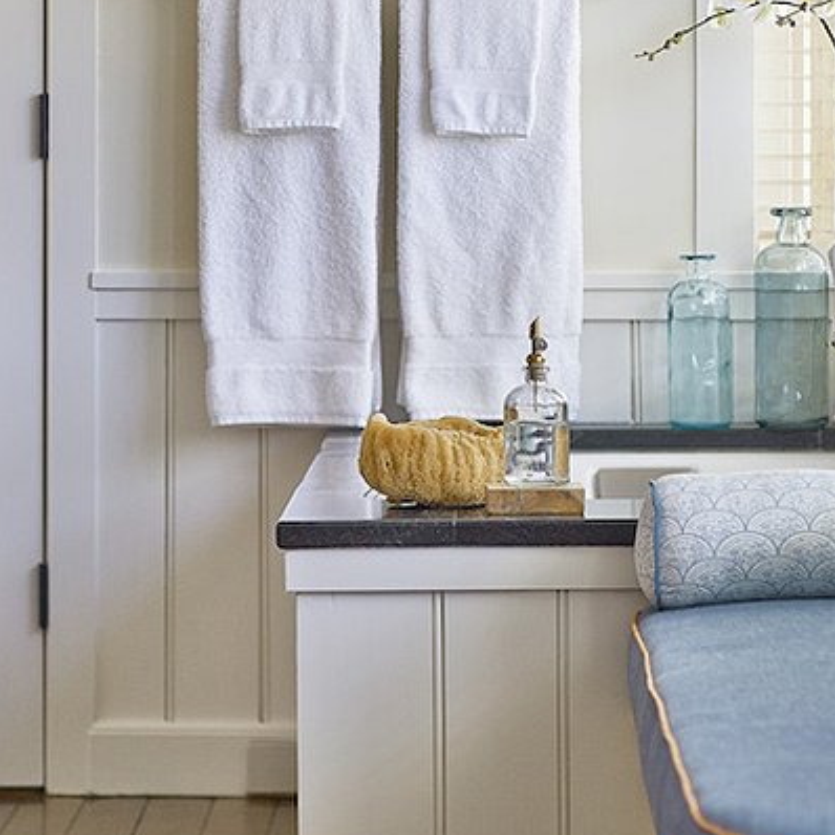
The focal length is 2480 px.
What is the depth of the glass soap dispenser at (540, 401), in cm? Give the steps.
Edges: (534, 318), (538, 484)
Real size ≈ 20.8 cm
Size in the image = sqrt((538 - 534)^2 + (484 - 318)^2) = 166 px
Distance = focal length * real size / size in the image = 2480 * 20.8 / 166 = 310.7 cm
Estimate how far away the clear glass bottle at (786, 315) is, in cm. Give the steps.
Edges: (792, 205), (791, 427)
Real size ≈ 35.7 cm
Size in the image = sqrt((792 - 791)^2 + (427 - 205)^2) = 222 px
Distance = focal length * real size / size in the image = 2480 * 35.7 / 222 = 398.8 cm
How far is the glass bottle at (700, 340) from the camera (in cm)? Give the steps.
Edges: (698, 252), (701, 428)
Real size ≈ 28.4 cm
Size in the image = sqrt((701 - 698)^2 + (428 - 252)^2) = 176 px
Distance = focal length * real size / size in the image = 2480 * 28.4 / 176 = 400.2 cm
